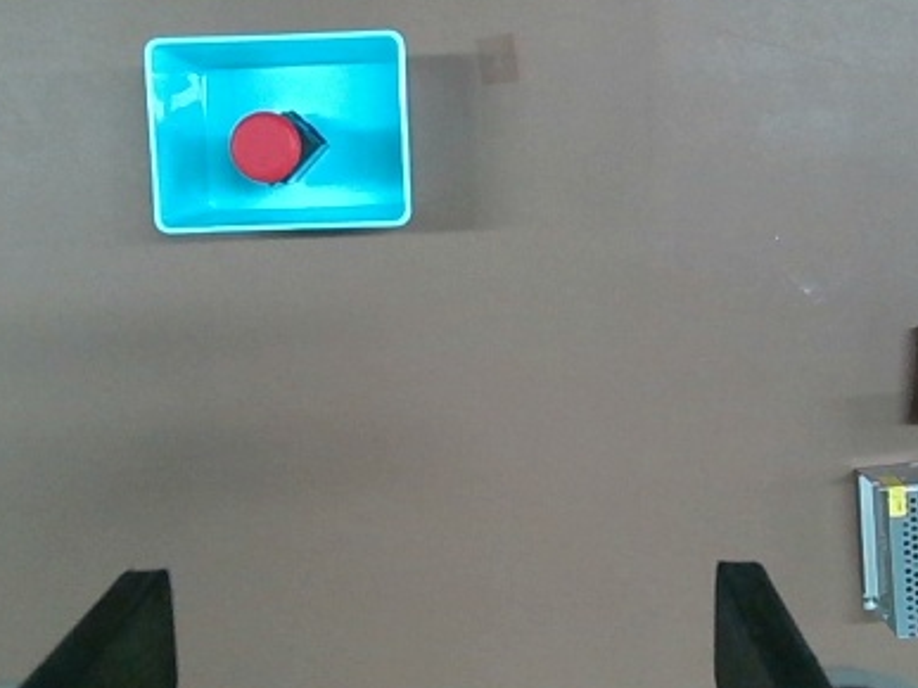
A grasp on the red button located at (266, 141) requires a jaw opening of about 3.8 cm.
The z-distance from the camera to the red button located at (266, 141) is 49.9 cm.
